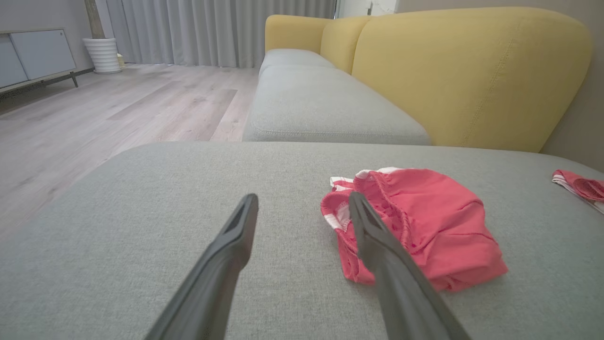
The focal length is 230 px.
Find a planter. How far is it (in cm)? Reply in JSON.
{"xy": [101, 47], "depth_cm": 244.6}
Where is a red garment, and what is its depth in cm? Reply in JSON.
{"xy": [431, 211], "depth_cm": 23.1}
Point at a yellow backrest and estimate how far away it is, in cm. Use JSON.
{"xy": [479, 69], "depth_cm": 57.8}
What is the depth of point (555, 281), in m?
0.222
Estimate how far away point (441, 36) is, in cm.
71.7
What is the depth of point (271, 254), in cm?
23.0
